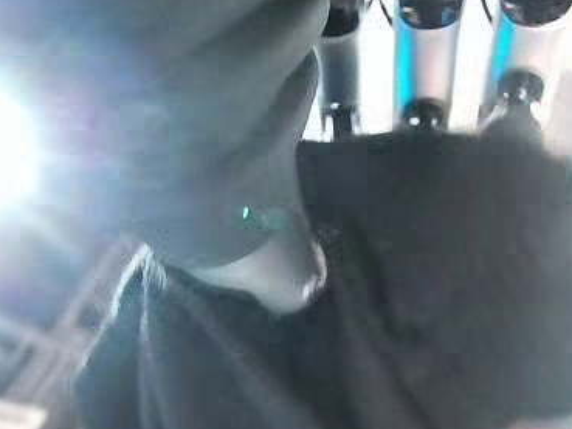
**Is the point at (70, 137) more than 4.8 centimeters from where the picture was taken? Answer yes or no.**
Yes.

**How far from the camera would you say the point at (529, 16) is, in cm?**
10.7 centimeters from the camera.

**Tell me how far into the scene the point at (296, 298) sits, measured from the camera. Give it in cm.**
Roughly 10.0 centimeters from the viewpoint.

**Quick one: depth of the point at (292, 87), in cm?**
The camera is 7.6 centimeters from the point at (292, 87).

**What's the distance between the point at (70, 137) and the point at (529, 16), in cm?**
I'd say 9.6 centimeters.

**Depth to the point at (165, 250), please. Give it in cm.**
Approximately 9.0 centimeters.

